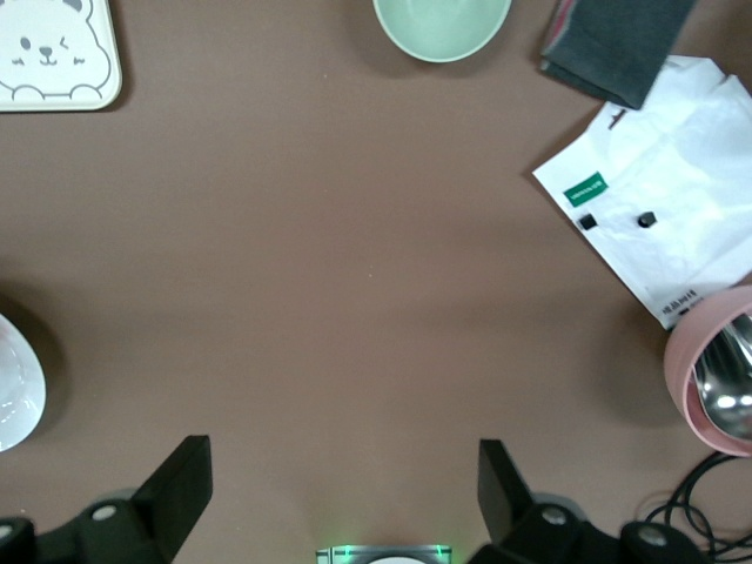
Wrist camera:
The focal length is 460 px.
Distance from the jaw tips to the pale green bowl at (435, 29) along the approach axis? Answer in inches. Digits only.
=> 11.8
For alignment with the pale green bowl, how should the TCP move across and up or down in its own frame? Answer in inches.
=> 2.6 to the right; 10.6 up
